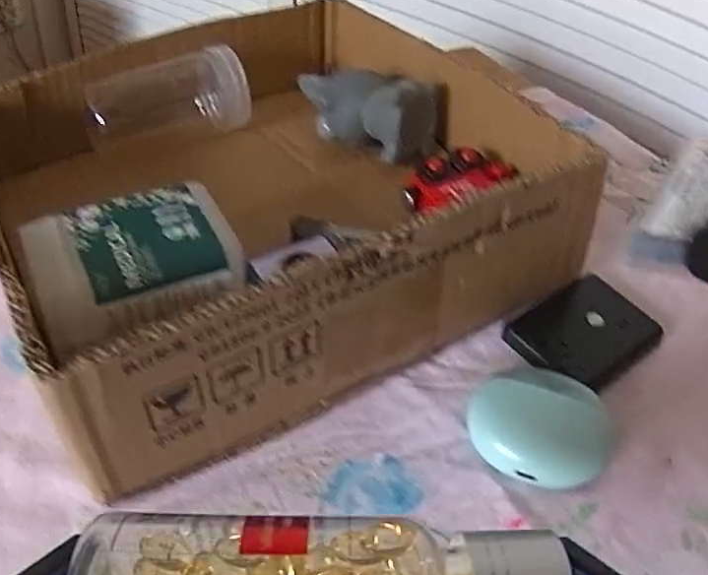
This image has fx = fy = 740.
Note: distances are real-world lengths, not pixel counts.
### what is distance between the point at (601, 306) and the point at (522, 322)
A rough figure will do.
From the point at (601, 306) to the point at (522, 322) it is 44 millimeters.

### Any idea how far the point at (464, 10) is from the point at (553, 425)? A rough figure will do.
From the point at (464, 10) to the point at (553, 425) it is 515 millimeters.

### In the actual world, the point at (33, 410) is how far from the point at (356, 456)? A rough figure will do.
A string stretched from the point at (33, 410) to the point at (356, 456) would measure 140 millimeters.

